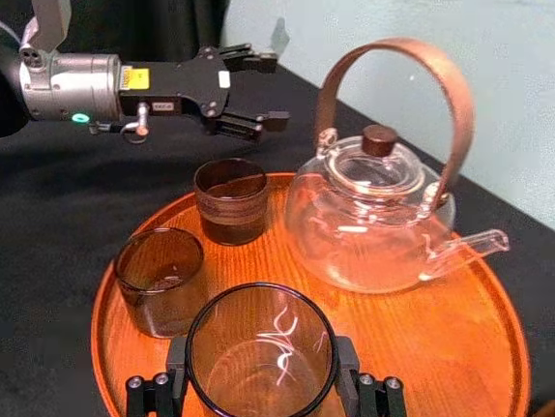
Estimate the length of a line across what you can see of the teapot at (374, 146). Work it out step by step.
Physical size ≈ 18.6 cm
Endpoints: (350, 53), (410, 286)
Apparent size = √((410 - 350)² + (286 - 53)²) = 241 px
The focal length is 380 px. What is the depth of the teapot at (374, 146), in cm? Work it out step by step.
Distance from the camera = focal length · physical size / apparent size = 380 · 18.6 / 241 = 29.3 cm
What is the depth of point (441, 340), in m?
0.290
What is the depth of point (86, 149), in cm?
53.0
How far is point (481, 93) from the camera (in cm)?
42.3
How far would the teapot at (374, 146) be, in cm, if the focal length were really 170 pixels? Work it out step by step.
Distance from the camera = focal length · physical size / apparent size = 170 · 18.6 / 241 = 13.1 cm
